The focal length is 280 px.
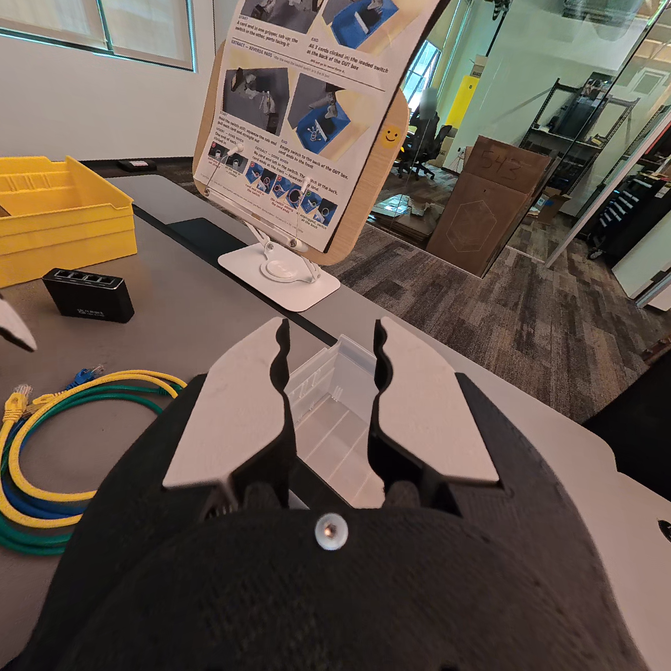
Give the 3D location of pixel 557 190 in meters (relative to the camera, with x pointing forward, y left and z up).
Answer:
(4.819, -3.808, 2.486)

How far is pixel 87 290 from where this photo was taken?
0.370m

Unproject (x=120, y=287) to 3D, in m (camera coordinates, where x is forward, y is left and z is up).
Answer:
(0.383, 0.292, 0.065)

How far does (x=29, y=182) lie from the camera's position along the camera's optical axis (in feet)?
1.644

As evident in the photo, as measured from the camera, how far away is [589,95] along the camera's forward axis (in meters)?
4.293

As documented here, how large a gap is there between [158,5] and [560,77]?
217.77 inches

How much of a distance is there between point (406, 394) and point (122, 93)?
3496 mm

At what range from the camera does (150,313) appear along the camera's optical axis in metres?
0.439

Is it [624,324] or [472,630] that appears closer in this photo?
[472,630]

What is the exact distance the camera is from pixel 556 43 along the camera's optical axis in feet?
13.973

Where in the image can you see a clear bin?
(326, 410)

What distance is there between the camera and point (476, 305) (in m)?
2.204

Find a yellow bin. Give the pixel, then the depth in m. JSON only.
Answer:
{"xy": [61, 218], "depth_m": 0.407}

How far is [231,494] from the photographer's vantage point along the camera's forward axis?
0.209ft

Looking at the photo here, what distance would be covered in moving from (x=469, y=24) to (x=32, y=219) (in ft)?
24.265

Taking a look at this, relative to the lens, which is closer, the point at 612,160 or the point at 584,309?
the point at 584,309

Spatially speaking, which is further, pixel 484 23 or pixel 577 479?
pixel 484 23

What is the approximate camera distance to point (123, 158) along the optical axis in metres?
2.540

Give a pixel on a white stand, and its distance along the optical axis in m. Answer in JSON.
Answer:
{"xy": [283, 275], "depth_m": 0.577}

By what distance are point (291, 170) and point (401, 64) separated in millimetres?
180
